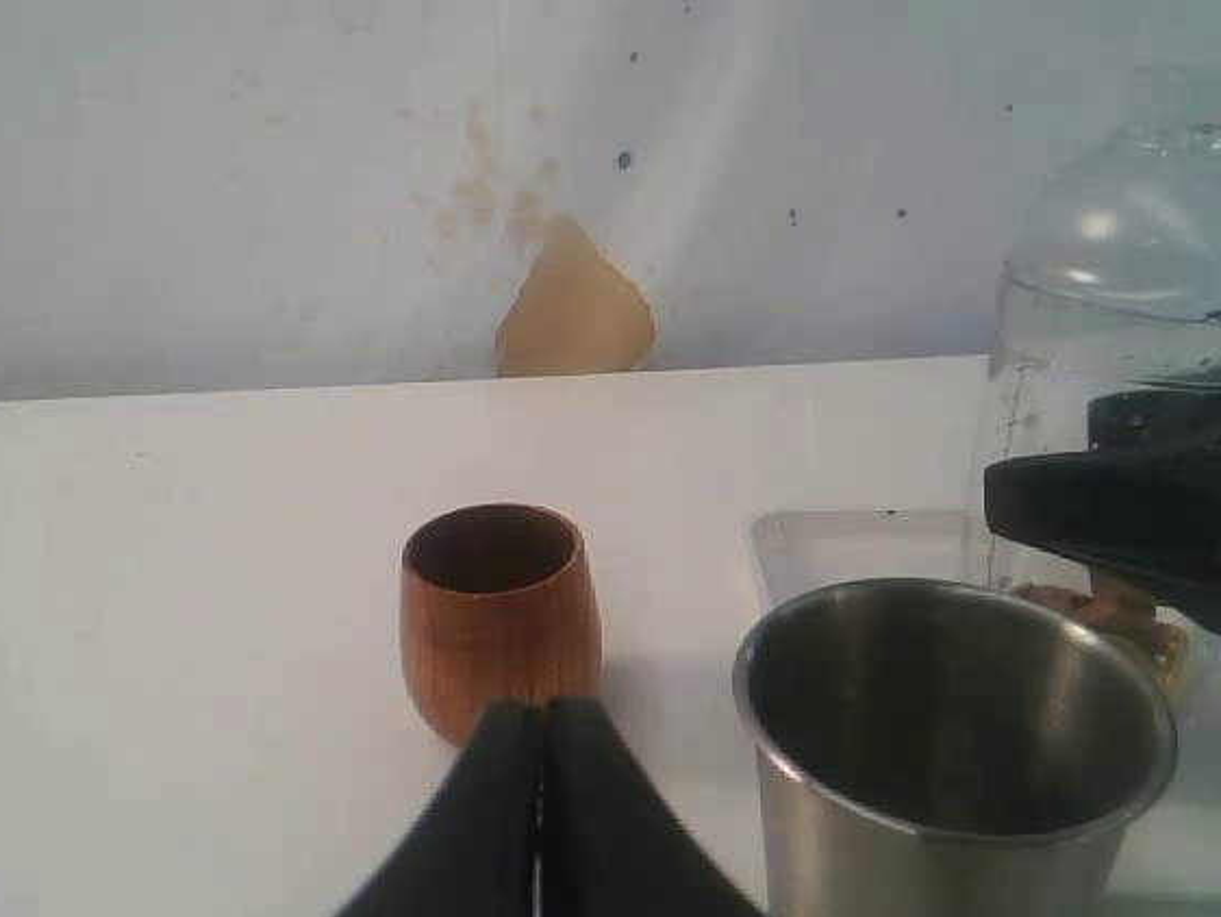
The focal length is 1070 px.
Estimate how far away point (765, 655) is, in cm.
28.8
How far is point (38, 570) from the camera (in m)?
0.535
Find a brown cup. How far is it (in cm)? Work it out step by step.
Location: (498, 609)
Edge pixels: (403, 638), (595, 598)
Apparent size = √((595 − 403)² + (638 − 598)²) = 196 px
True size ≈ 6.9 cm
Depth = focal length × true size / apparent size = 1070 × 6.9 / 196 = 37.7 cm
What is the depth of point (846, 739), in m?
0.320
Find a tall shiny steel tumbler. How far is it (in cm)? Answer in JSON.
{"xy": [963, 748], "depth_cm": 31.4}
